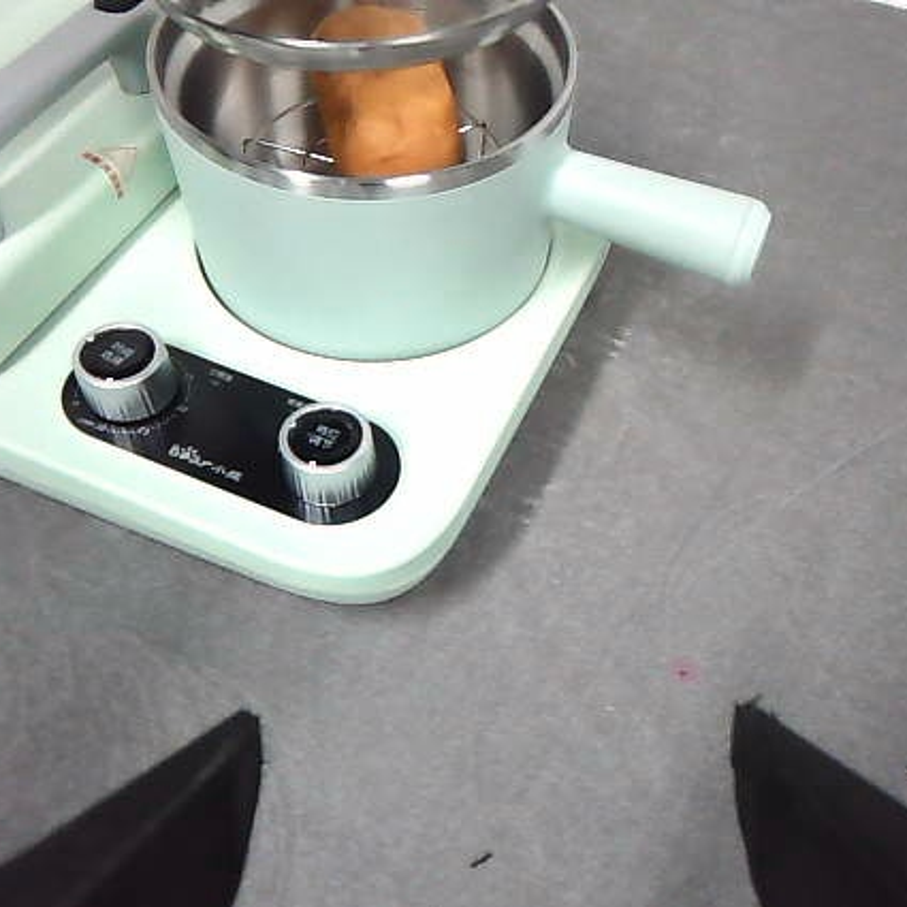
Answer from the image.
Reaching the steamer at (361, 235) means the fingers travel 5 cm to the left, 4 cm up and 24 cm forward.
The orange-brown potato at (385, 112) lies ahead of the gripper tips, along the gripper axis, by 27 cm.
Laterally, the orange-brown potato at (385, 112) lies away from the gripper tips by 4 cm to the left.
In the camera picture, the jaws need to travel toward the orange-brown potato at (385, 112) by going up.
